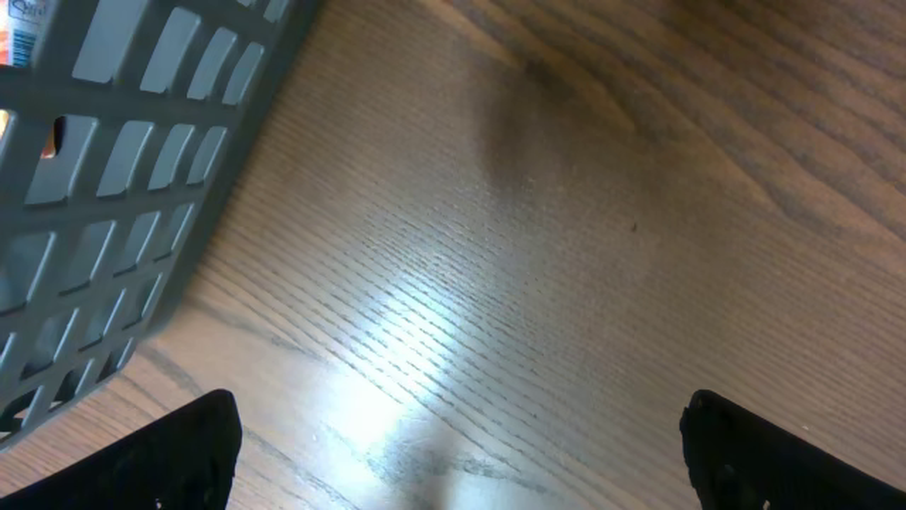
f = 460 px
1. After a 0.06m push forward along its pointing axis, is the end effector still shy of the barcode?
no
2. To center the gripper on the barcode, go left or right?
left
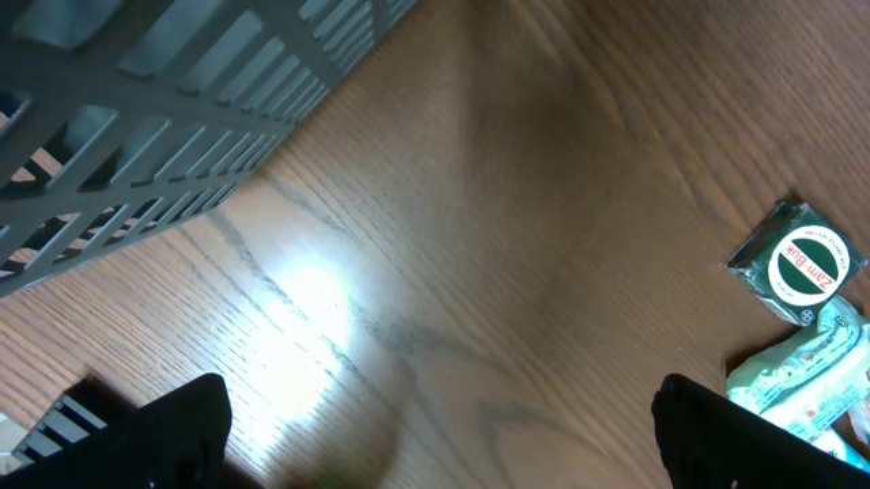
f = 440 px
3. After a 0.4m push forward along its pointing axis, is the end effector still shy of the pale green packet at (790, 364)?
no
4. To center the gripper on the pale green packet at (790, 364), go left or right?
right
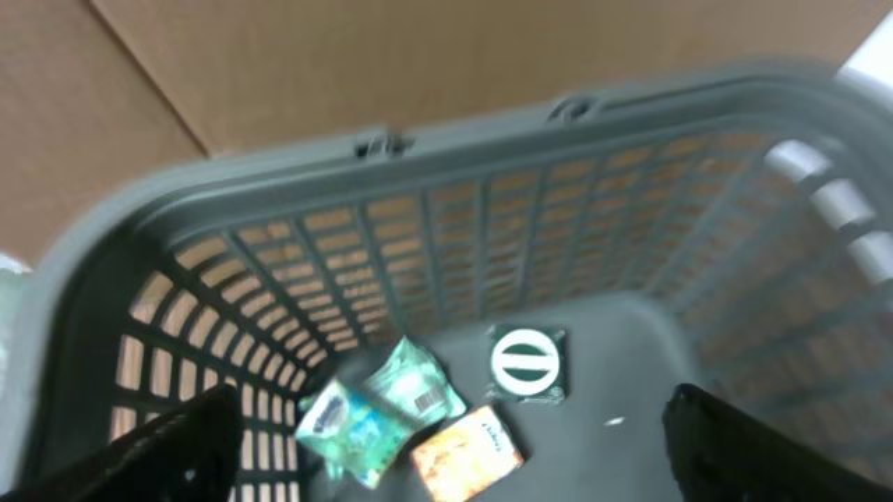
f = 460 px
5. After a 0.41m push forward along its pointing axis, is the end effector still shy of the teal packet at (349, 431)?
no
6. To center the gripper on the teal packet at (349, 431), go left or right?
left
